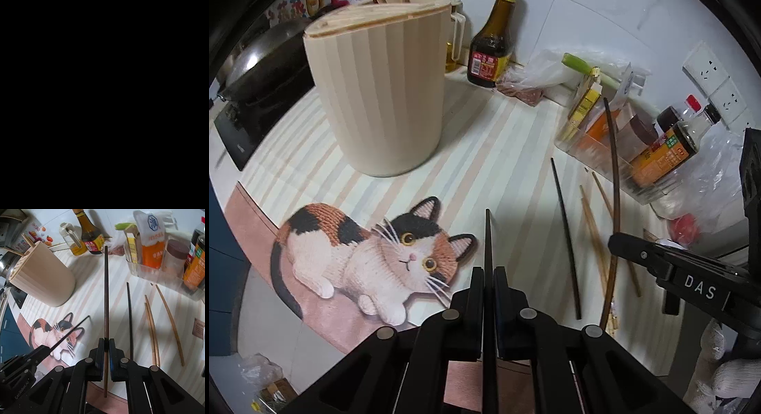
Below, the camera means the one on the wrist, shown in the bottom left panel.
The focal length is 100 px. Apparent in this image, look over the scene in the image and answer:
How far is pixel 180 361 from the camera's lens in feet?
0.517

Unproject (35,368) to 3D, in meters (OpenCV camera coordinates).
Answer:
(-0.101, 0.083, 0.101)

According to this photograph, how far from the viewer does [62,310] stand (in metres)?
0.316

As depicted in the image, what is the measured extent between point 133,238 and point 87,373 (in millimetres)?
247

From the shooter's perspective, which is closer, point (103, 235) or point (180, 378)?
point (180, 378)

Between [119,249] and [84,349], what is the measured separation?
353mm

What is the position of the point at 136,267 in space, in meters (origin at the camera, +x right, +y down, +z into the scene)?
(0.089, -0.119, 0.233)

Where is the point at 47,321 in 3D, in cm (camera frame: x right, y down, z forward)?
(-20.8, 3.5, 32.6)

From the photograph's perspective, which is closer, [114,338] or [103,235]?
[114,338]

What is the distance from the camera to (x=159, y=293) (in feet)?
0.767

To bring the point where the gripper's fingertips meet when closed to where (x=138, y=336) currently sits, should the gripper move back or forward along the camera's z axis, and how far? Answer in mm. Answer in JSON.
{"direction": "forward", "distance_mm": 89}

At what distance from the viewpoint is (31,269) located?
0.171 metres

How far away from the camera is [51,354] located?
27.4cm

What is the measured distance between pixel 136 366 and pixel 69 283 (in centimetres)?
30.0

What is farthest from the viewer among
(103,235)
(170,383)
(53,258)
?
(103,235)

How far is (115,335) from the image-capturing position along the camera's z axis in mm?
235

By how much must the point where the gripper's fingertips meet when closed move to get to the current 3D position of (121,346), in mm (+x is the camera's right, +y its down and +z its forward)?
(39, 40, 94)

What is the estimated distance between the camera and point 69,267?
0.388 metres

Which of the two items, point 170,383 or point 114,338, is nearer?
point 170,383

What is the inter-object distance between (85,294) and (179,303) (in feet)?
0.930

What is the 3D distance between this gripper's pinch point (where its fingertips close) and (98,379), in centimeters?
6.8

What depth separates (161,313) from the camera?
0.215 meters

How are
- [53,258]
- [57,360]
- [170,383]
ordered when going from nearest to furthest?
[170,383]
[53,258]
[57,360]

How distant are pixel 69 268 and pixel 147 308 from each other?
0.348m

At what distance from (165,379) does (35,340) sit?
42.4 cm

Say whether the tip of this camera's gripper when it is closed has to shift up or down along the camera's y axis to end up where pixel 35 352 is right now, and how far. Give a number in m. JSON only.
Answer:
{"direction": "down", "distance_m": 0.021}

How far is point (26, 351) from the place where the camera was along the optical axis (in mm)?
325
